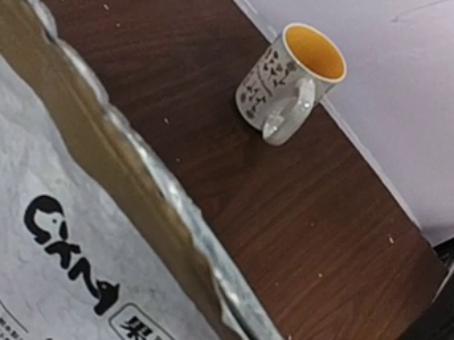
| camera-to-white mug near [273, 103] distance (cm) | 49.4 |
| approx. length of the white mug near [273, 103] (cm) | 14.0 |
